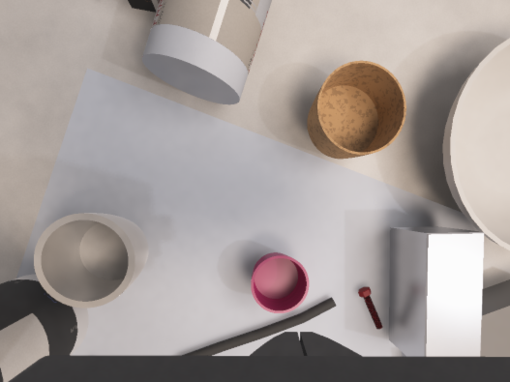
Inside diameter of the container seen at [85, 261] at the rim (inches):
1.7 inches
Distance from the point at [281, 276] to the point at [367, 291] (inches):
2.4 inches
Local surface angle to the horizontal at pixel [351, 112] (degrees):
0°
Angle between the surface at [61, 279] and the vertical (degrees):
2°
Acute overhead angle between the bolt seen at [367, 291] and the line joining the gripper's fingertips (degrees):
66°
